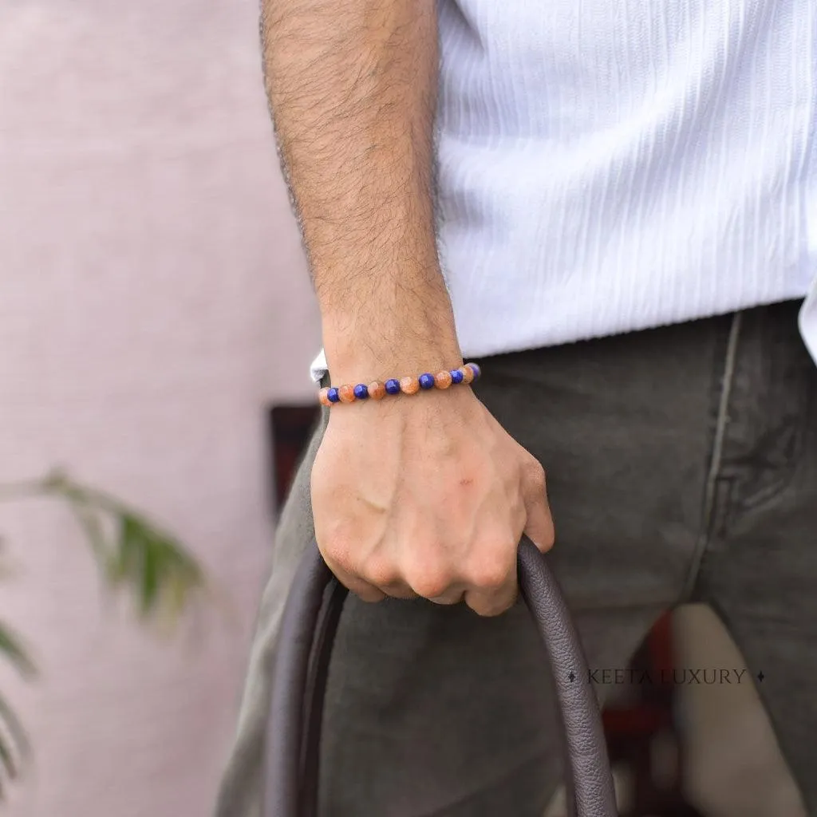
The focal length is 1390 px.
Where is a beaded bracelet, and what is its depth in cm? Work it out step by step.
Pixel: (400, 385)
Edge pixels: (319, 399), (481, 372)
Apparent size = √((481 − 319)² + (399 − 372)²) = 164 px
Actual size ≈ 7.2 cm
Depth = focal length × actual size / apparent size = 1390 × 7.2 / 164 = 61.0 cm
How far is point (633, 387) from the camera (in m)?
0.702
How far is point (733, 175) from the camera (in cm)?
66.2
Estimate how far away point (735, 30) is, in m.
0.634
